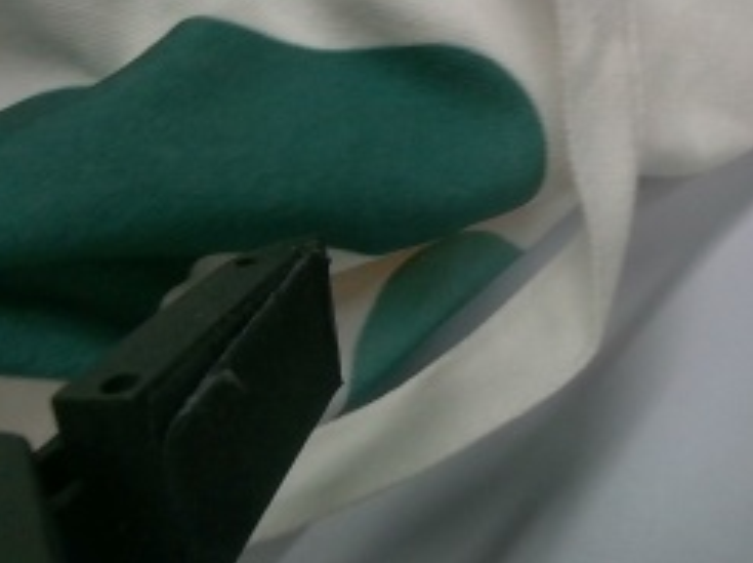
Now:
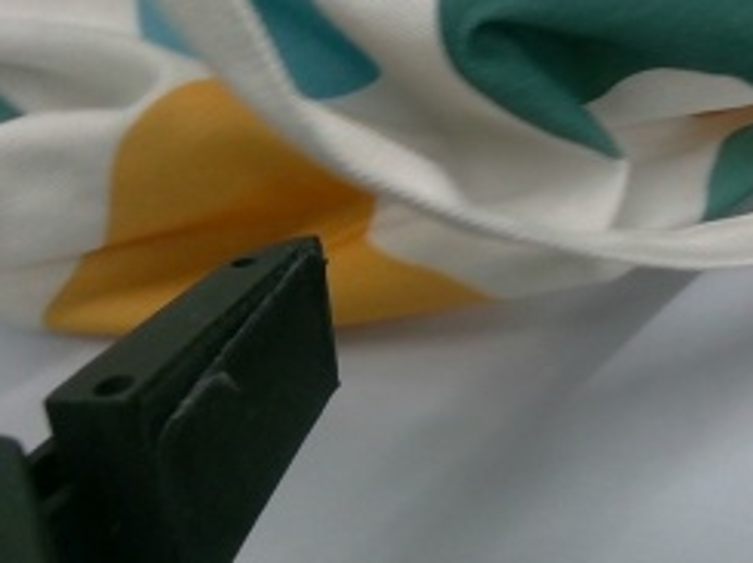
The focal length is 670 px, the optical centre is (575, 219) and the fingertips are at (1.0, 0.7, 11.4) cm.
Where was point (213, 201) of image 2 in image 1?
out of view
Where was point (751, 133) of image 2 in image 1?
[423, 261]
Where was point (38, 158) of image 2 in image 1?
out of view
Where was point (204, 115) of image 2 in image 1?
out of view
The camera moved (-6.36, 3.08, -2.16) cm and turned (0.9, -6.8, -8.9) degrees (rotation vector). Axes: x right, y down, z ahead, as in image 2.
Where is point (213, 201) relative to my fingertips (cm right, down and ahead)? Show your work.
Same point in image 1: out of view, so can't triangulate
Estimated depth ≈ 14.5 cm
Right of the camera = (x - centre x) × depth / focal length = (213 - 575) × 14.5 / 670 = -7.8 cm
Down from the camera = (y - centre y) × depth / focal length = (201 - 219) × 14.5 / 670 = -0.4 cm
Offset = (right, down, depth) - fingertips = (-7.8, -0.4, 14.5) - (1.0, 0.7, 11.4) = (-8.8, -1.1, 3.1) cm
Would the fingertips close on that exact spot? no
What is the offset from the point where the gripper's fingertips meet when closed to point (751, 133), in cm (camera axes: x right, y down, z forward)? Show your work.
Same point in image 1: (423, 261)
Lens distortion: small
With the camera's turn undone = (423, 261) rotated by (-0.9, 6.8, 8.9) degrees = (499, 253)
Shift in x = 499 - 751 = -252 px
Pixels from centre = 499 - 575 = -76 px
Depth = (focal length × move right - pixels from centre × move ahead) / shift = (670 × (-6.36) - (-76) × (-2.16)) / (-252) = (-4261.2 - 164.16) / (-252) = -4425.36 / (-252) = 17.6 cm
Right of the camera = (x - centre x) × depth / focal length = (751 - 575) × 17.6 / 670 = 4.6 cm
Down from the camera = (y - centre y) × depth / focal length = (133 - 219) × 17.6 / 670 = -2.3 cm
Offset = (right, down, depth) - fingertips = (4.6, -2.3, 17.6) - (1.0, 0.7, 11.4) = (3.6, -3.0, 6.2) cm
Would the fingertips close on that exact spot? no
